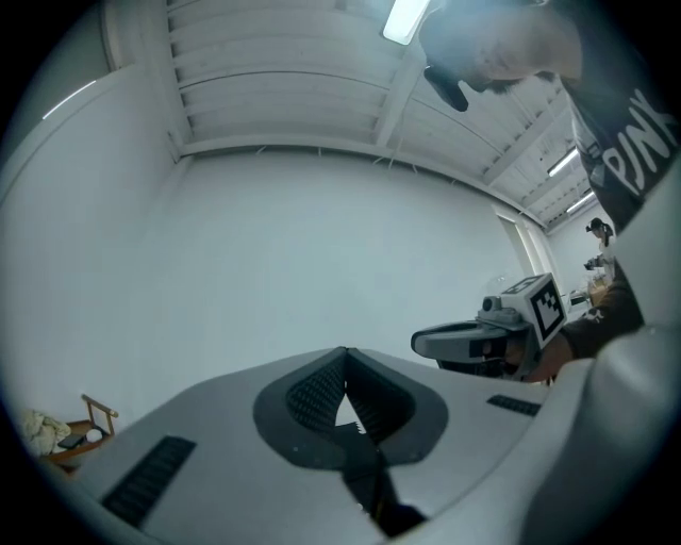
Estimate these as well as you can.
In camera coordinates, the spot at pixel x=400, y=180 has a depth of 1507 mm.
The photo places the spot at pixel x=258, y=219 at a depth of 1010 mm.
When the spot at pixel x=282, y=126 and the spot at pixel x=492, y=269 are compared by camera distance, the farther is the spot at pixel x=492, y=269.
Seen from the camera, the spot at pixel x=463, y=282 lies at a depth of 1197 mm.
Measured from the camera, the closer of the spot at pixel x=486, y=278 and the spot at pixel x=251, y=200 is the spot at pixel x=251, y=200.
